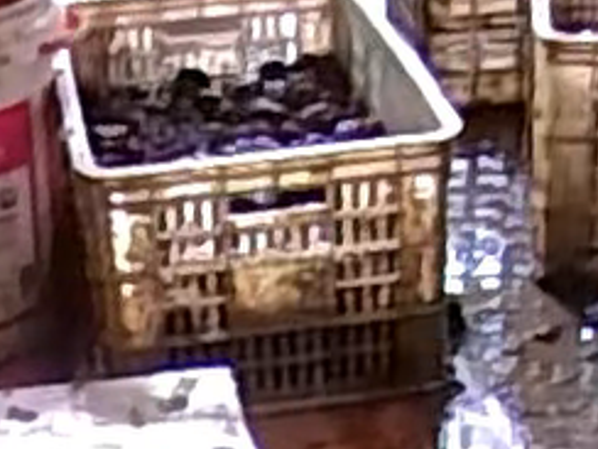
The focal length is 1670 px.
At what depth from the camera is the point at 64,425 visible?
138.5cm

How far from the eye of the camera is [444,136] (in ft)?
5.285

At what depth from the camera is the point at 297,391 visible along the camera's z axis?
5.529ft

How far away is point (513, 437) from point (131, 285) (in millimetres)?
396

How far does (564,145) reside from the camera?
6.083 feet

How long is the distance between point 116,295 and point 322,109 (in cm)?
44.9

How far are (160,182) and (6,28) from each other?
0.235 m

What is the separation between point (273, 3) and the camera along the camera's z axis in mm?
2083

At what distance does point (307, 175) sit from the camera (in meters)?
1.580

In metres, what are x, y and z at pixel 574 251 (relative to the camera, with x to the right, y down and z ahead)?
(0.314, 0.031, 1.914)

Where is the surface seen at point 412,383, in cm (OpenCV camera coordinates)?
(11.5, 16.1, 169.1)

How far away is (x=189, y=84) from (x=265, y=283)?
50.7 centimetres

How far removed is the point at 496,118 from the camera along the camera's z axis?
8.114ft

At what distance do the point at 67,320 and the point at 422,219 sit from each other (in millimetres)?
399

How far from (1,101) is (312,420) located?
0.448 metres

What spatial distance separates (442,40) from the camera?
2400mm

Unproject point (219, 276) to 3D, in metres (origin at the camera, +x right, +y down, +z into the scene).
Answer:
(-0.077, 0.049, 1.609)

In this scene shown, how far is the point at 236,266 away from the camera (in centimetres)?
161.0
